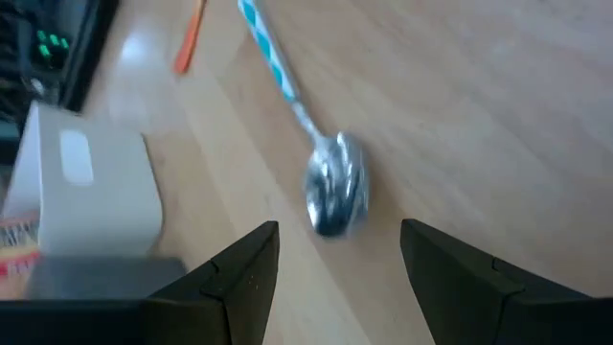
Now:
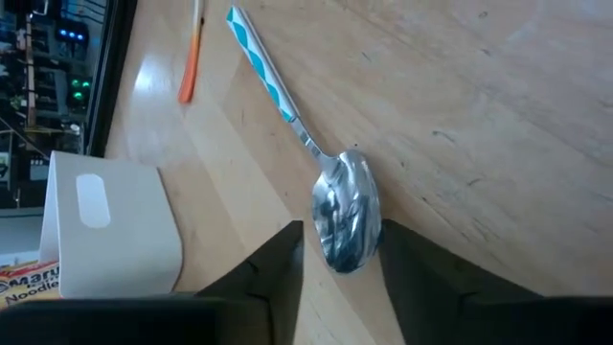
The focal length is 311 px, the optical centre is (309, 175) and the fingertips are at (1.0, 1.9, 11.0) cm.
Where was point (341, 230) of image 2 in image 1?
[333, 200]
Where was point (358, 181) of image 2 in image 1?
[351, 160]
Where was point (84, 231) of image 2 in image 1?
[67, 187]
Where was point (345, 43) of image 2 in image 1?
[350, 37]
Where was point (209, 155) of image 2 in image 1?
[200, 127]
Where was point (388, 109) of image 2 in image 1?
[382, 100]
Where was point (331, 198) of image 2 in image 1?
[324, 172]
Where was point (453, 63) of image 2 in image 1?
[444, 67]
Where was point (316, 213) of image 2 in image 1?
[310, 185]
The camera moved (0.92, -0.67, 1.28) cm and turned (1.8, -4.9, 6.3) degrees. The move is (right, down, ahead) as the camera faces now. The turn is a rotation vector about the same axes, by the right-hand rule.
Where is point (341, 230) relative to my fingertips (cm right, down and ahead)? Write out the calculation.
Same point in image 1: (333, 200)
Lens distortion: small
With the camera's turn undone = (333, 200) rotated by (-1.8, 4.9, -6.3) degrees = (363, 206)
Disparity in y = 206 - 230 = -24 px
Pixels from centre = 206 - 175 = 31 px
Depth = (focal length * move down - pixels from centre * move ahead) / disparity = (311 * (-0.67) - 31 * 1.28) / (-24) = (-208.37 - 39.68) / (-24) = -248.05 / (-24) = 10.3 cm
Right of the camera = (x - centre x) * depth / focal length = (341 - 309) * 10.3 / 311 = 1.1 cm
Down from the camera = (y - centre y) * depth / focal length = (230 - 175) * 10.3 / 311 = 1.8 cm
From the fingertips = (right, down, depth) - fingertips = (1.1, 1.8, 10.3) - (1.0, 1.9, 11.0) = (0.1, -0.1, -0.7) cm
Would closing now pinch that exact spot? yes
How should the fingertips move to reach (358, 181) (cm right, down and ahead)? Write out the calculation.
Same point in image 1: (351, 160)
Lens distortion: small
With the camera's turn undone = (351, 160) rotated by (-1.8, 4.9, -6.3) degrees = (377, 164)
Disparity in x = 377 - 358 = 19 px
Pixels from centre = 377 - 309 = 68 px
Depth = (focal length * move right - pixels from centre * move ahead) / disparity = (311 * 0.92 - 68 * 1.28) / 19 = (286.12 - 87.04) / 19 = 199.08 / 19 = 10.5 cm
Right of the camera = (x - centre x) * depth / focal length = (358 - 309) * 10.5 / 311 = 1.7 cm
Down from the camera = (y - centre y) * depth / focal length = (181 - 175) * 10.5 / 311 = 0.2 cm
From the fingertips = (right, down, depth) - fingertips = (1.7, 0.2, 10.5) - (1.0, 1.9, 11.0) = (0.7, -1.7, -0.5) cm
Would closing now pinch that exact spot? maybe
